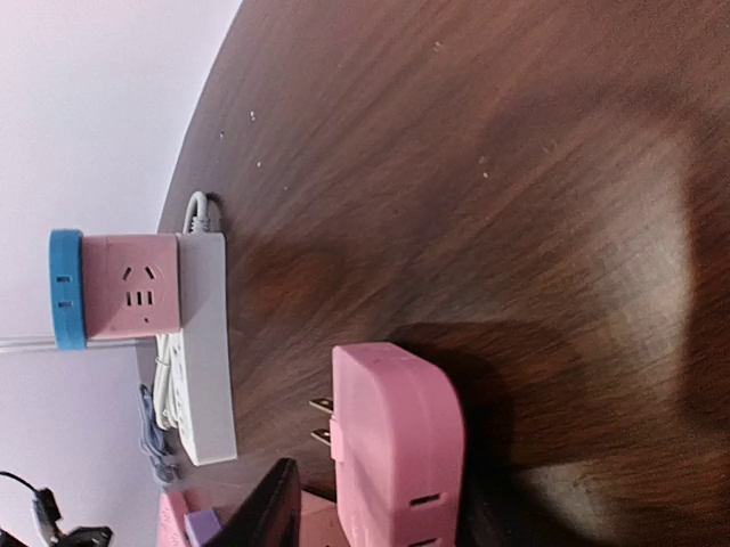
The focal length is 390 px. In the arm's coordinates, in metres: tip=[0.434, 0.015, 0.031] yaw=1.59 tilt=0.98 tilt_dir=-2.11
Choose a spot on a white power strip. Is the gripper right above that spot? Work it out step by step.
White power strip: pixel (201, 367)
Spot straight below the gripper: (376, 478)
Offset right in the picture: about -0.171 m
Offset up in the picture: about 0.002 m
Picture right, in the arm's axes = (cos(yaw), sin(yaw)) = (cos(1.59), sin(1.59)) = (-0.019, 1.000)
Picture up, in the arm's axes = (-sin(yaw), cos(yaw)) = (-1.000, -0.019)
Move = offset right * picture right + offset up * picture up = -0.171 * (-0.019, 1.000) + 0.002 * (-1.000, -0.019) = (0.001, -0.171) m
Goal = tip + move = (0.434, 0.015) + (0.001, -0.171) = (0.435, -0.156) m
Length of the move = sqrt(0.001^2 + (-0.171)^2) = 0.171 m
Lined up (within 0.02 m)? 0.171 >= 0.02, so no
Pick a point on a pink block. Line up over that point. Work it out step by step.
Pink block: pixel (128, 270)
Spot straight below the gripper: (376, 478)
Offset right in the picture: about -0.157 m
Offset up in the picture: about 0.062 m
Picture right, in the arm's axes = (cos(yaw), sin(yaw)) = (cos(1.59), sin(1.59)) = (-0.019, 1.000)
Picture up, in the arm's axes = (-sin(yaw), cos(yaw)) = (-1.000, -0.019)
Move = offset right * picture right + offset up * picture up = -0.157 * (-0.019, 1.000) + 0.062 * (-1.000, -0.019) = (-0.059, -0.158) m
Goal = tip + move = (0.434, 0.015) + (-0.059, -0.158) = (0.375, -0.143) m
Length of the move = sqrt((-0.059)^2 + (-0.158)^2) = 0.169 m
Lined up already (within 0.02 m)? 0.169 >= 0.02, so no
